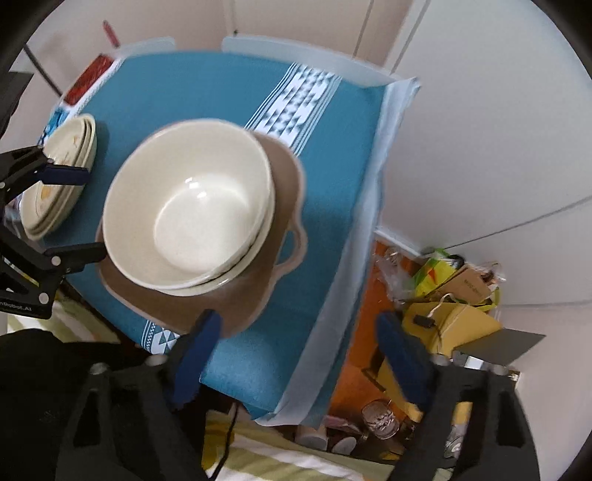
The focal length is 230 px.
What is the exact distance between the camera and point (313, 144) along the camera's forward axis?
0.718 feet

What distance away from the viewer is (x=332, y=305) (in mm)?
188

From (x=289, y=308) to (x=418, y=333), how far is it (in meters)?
0.631

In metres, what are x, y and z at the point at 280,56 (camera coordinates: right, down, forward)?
(-0.022, -0.273, 0.234)

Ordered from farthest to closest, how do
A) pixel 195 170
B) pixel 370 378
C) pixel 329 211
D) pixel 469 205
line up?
pixel 370 378 → pixel 469 205 → pixel 329 211 → pixel 195 170

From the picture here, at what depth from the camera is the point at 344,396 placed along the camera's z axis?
0.826m

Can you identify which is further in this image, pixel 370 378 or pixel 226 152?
pixel 370 378

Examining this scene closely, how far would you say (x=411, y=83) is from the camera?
180 mm

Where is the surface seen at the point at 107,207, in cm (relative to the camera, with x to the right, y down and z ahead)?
(-12.6, -2.8, 11.1)

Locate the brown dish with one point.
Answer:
(284,207)

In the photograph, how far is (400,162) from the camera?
53.5 cm

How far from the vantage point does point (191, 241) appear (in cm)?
15.9

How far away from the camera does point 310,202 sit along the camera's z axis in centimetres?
20.7

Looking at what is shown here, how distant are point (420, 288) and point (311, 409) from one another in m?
0.788

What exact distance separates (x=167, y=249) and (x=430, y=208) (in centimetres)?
70.8

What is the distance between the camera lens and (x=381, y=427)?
0.700 m

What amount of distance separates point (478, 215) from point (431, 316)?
34.7cm
